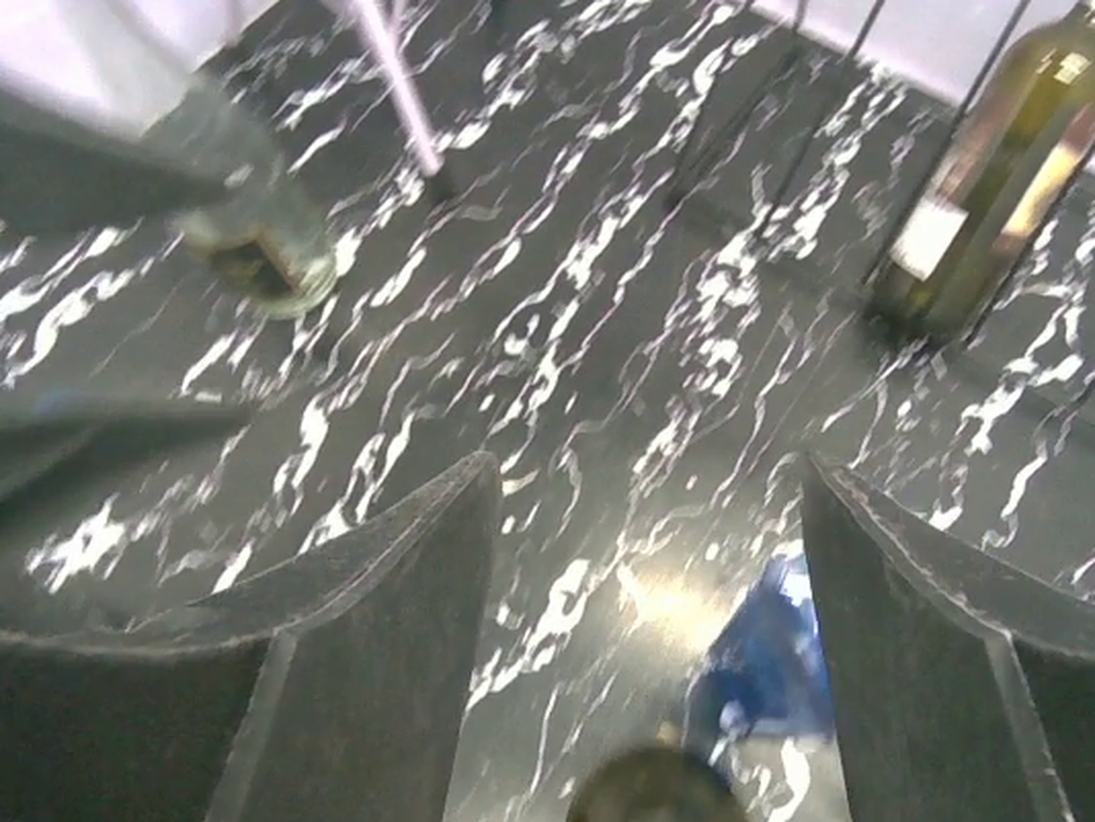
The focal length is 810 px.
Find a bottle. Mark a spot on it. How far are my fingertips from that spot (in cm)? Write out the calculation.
Where the fingertips would meet: pixel (649, 474), depth ~ 14.9 cm
Bottle: pixel (1022, 138), depth ~ 49.3 cm
Ahead = object depth - fingertip depth = 49.3 - 14.9 = 34.4 cm
Right of the fingertips ~ 22.6 cm
Down from the fingertips ~ -16.1 cm
Straight-line distance = sqrt(ahead**2 + right**2 + down**2) = sqrt(34.4**2 + 22.6**2 + (-16.1)**2) = 44.2 cm
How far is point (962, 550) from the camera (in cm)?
9.8
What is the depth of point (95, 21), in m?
0.388
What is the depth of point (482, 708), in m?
0.491
